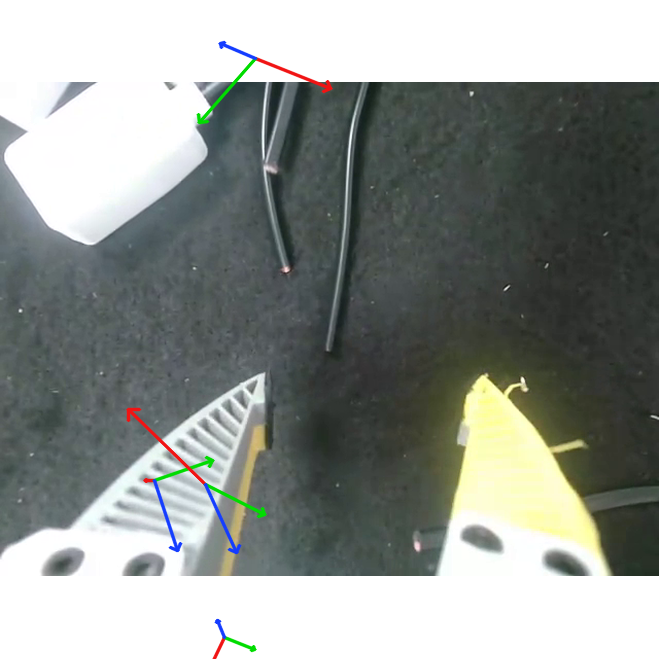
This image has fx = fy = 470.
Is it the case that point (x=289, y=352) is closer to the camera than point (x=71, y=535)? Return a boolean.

false

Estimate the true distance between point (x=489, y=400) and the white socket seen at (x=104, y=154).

Looks like 11.9cm.

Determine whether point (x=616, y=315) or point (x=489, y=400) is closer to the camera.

Closer: point (x=489, y=400)

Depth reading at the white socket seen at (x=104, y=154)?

Looks like 12.7cm.

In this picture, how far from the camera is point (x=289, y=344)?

That's 14.5cm.

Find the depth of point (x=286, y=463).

It's 14.2cm away.

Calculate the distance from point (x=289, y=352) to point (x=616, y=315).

Approximately 9.7cm.

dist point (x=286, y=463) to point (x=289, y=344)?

~3.6cm

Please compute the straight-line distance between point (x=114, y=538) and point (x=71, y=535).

Just about 0.6cm.

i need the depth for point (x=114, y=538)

About 6.9cm from the camera.

